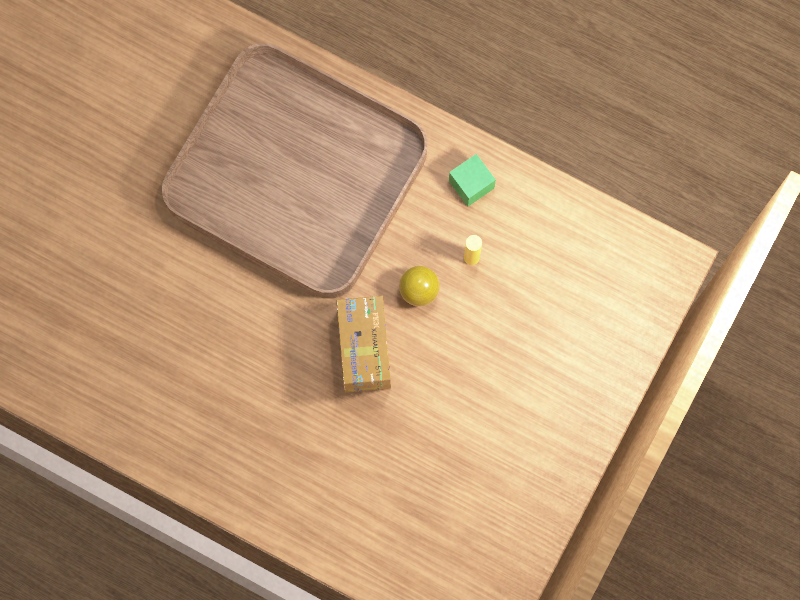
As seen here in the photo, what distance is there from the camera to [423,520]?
8.532ft

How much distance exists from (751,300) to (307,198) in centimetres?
103.3

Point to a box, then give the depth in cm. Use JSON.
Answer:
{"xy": [363, 344], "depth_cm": 257.7}

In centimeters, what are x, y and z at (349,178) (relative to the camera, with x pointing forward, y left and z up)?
(269.8, 7.2, 17.4)

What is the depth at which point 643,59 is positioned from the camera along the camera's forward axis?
3.470 meters

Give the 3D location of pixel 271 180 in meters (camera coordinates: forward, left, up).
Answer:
(2.698, 0.184, 0.171)

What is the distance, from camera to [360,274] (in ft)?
8.760

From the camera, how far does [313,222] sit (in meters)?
2.685

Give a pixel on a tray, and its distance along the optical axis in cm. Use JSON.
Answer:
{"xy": [295, 170], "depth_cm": 270.1}

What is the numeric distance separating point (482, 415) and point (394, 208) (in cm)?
31.5

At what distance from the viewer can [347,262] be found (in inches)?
105.24

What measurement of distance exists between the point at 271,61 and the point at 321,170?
0.180 meters

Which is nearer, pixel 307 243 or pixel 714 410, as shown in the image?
pixel 307 243

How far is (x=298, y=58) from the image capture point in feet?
8.848

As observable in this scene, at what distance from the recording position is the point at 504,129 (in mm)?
3443

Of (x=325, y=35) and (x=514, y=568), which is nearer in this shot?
(x=514, y=568)

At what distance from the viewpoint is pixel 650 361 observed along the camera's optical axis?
2.646 meters

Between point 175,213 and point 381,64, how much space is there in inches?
36.23
